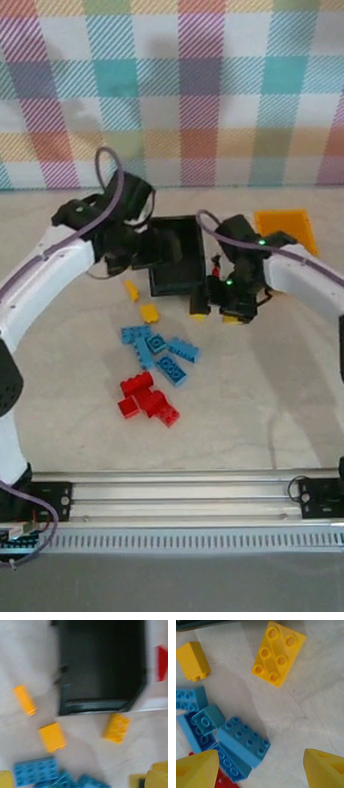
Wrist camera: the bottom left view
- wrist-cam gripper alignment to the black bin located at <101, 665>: 1.5 in right, 1.3 in up
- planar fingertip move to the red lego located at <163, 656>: 5.5 in right, 1.9 in up
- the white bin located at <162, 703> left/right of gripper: right
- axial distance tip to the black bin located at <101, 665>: 8.6 in
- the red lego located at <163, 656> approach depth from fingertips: 8.2 in
